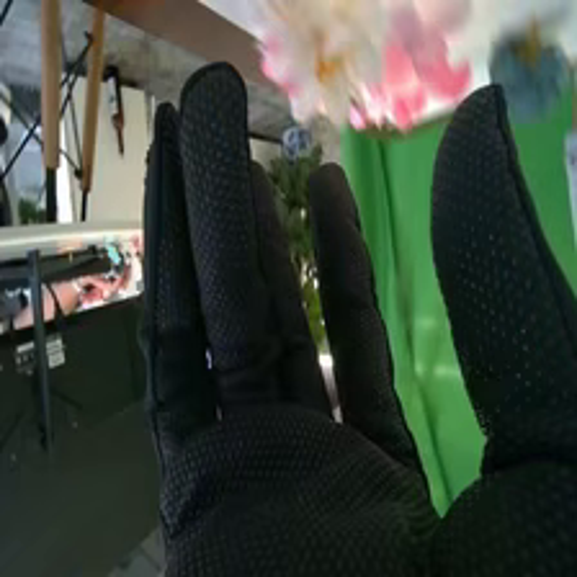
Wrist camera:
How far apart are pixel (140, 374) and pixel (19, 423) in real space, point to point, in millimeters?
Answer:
242 millimeters
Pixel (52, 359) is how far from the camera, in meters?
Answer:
0.614 meters
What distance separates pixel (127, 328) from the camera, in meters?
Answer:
0.750 meters
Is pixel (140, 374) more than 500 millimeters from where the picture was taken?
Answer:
yes
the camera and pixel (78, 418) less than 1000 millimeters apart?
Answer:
yes
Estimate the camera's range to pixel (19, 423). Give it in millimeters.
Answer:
568 millimeters
